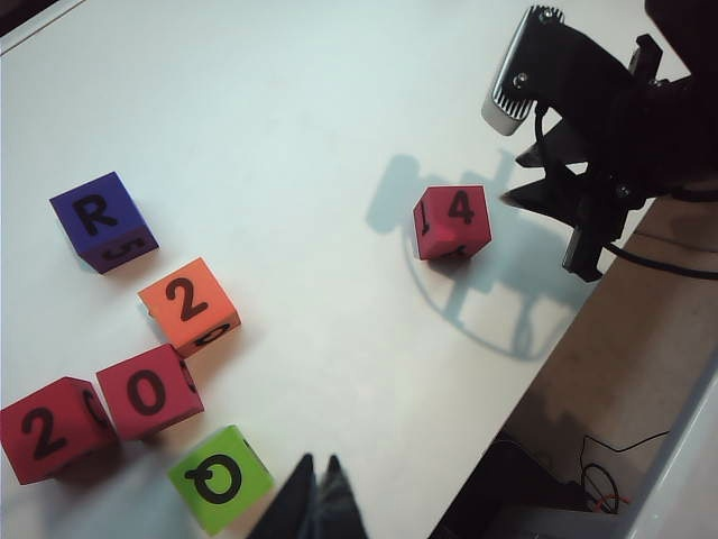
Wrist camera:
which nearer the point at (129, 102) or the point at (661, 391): The point at (129, 102)
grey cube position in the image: Grey cube not found
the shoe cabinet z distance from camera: No shoe cabinet in view
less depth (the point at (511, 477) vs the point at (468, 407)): The point at (468, 407)
